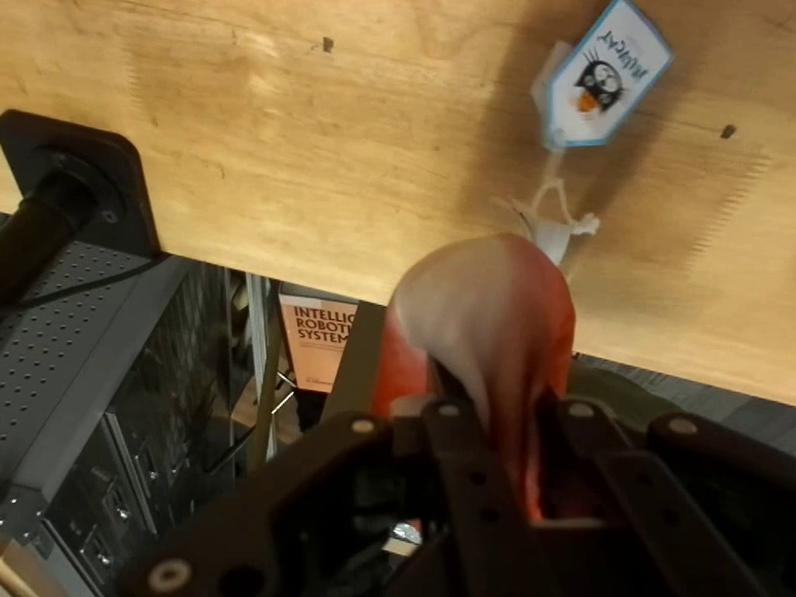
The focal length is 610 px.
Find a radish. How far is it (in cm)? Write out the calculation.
Position in the image: (487, 306)
Endpoints: (381, 349), (565, 384)
Span in pixels = sqrt((565 - 381)^2 + (384 - 349)^2) = 187 px
Physical span: about 5.2 cm
Depth = focal length * physical span / span in pixels = 610 * 5.2 / 187 = 17.0 cm
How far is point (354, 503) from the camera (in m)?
0.119
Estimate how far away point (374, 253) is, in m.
0.330
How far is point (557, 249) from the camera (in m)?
0.289
